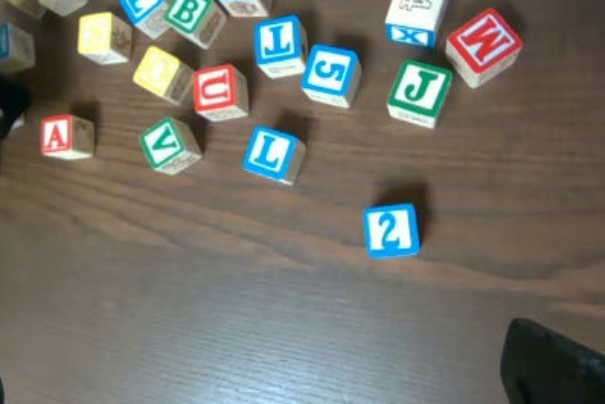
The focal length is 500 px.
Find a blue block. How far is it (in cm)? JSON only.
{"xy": [389, 220], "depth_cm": 29.5}
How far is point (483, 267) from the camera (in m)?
0.301
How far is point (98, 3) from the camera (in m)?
0.424
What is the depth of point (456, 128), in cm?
31.4
